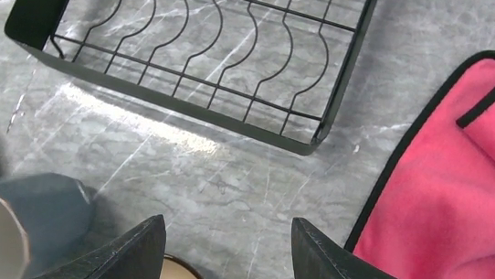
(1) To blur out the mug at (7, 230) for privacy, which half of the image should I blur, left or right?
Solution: left
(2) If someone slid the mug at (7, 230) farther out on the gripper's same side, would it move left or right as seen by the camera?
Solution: left
